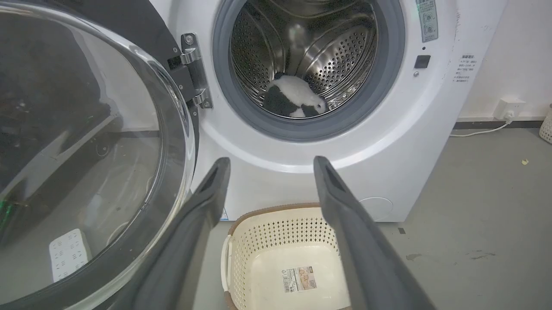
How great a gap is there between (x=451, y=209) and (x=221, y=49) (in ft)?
2.74

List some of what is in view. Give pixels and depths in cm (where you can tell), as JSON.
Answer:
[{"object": "cream perforated basket", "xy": [235, 241], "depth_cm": 50.2}, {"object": "washing machine door", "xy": [82, 142]}]

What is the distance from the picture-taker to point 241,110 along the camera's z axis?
1.456 feet

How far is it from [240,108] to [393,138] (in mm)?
334

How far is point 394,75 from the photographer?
1.264 feet

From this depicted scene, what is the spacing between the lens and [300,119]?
0.52m

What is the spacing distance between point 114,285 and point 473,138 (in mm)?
1356

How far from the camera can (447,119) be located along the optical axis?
1.344 feet

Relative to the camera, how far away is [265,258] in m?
0.58

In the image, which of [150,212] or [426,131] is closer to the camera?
[150,212]

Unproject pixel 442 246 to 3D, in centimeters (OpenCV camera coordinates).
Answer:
(47.6, 27.4, 58.3)

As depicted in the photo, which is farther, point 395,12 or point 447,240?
point 447,240

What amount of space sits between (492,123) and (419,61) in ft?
3.34

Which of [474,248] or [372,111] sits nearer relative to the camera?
[372,111]

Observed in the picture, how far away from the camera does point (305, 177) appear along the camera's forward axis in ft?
1.73

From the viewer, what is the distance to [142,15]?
10.40 inches

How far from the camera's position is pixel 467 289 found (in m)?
0.49

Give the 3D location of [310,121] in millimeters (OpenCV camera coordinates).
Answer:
(82, -68, 496)
